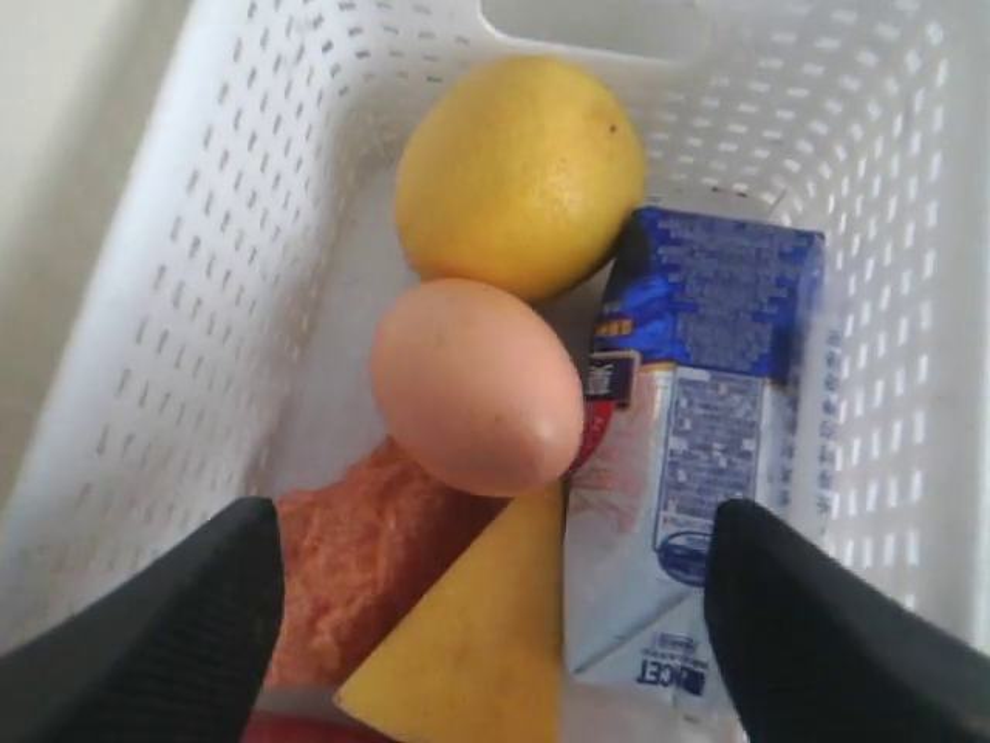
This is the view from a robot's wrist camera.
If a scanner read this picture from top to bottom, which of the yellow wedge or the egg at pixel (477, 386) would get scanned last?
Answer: the yellow wedge
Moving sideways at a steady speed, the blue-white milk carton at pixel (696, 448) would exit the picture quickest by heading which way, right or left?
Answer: right
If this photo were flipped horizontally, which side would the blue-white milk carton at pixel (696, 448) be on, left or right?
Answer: left
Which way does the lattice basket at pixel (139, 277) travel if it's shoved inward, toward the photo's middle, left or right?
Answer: right
